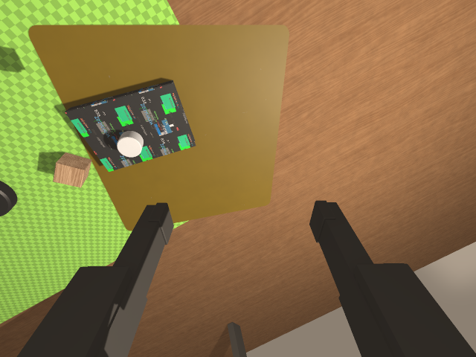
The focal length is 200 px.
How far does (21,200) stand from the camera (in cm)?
40.0

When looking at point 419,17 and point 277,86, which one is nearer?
point 277,86

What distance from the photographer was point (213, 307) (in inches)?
93.86

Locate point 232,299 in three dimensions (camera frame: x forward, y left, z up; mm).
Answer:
(2401, 67, -1460)

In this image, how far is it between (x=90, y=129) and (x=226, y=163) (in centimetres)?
26.3

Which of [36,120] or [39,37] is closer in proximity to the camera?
[39,37]

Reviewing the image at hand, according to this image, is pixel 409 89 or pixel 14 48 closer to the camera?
pixel 14 48

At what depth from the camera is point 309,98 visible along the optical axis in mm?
1178

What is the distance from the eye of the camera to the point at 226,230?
1660 millimetres

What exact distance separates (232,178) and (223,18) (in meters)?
0.79

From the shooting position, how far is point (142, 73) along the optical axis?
330 millimetres

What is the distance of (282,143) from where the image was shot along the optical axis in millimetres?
1310

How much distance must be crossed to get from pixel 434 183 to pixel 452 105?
35.88 inches

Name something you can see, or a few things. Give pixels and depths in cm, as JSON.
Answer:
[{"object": "block", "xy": [71, 170], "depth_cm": 34.9}, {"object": "book", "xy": [136, 115], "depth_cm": 34.2}, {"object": "cylinder", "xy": [130, 143], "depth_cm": 33.7}]

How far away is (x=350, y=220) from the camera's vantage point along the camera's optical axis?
81.25 inches

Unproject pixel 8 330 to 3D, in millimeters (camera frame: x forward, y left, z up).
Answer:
(1676, 1922, -1268)

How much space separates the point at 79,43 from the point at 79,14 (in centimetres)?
3.5

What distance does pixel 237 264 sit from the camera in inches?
78.29
